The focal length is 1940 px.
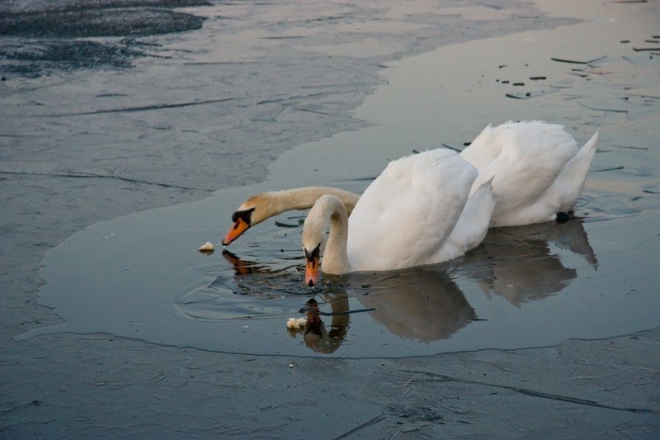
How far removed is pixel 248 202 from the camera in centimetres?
1546

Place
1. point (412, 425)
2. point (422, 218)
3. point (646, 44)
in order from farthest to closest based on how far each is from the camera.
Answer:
1. point (646, 44)
2. point (422, 218)
3. point (412, 425)

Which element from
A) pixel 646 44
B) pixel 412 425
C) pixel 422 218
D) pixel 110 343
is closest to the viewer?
pixel 412 425

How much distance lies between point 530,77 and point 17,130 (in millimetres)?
7301

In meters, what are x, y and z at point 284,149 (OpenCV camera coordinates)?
(-0.46, -0.71, 19.67)

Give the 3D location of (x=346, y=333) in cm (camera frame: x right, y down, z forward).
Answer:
(10, 72, 1227)

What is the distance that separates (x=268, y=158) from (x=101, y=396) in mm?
8637

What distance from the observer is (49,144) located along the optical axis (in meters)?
19.9

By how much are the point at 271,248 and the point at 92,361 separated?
418cm

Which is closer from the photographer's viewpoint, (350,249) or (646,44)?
(350,249)

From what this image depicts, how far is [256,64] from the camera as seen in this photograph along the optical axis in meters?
26.1

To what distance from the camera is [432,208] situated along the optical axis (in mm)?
14578

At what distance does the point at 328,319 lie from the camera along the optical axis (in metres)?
12.7

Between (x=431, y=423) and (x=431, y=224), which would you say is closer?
(x=431, y=423)

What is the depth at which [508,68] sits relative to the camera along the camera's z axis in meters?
26.0

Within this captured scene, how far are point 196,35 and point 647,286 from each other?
17.2 meters

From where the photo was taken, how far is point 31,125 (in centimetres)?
2114

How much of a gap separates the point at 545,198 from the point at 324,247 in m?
2.53

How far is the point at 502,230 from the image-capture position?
54.8 feet

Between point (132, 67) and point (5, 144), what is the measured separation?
620 cm

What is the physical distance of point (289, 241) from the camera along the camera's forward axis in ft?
52.1

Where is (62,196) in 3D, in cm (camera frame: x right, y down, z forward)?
(-235, -20, 1708)

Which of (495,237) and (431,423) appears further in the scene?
(495,237)
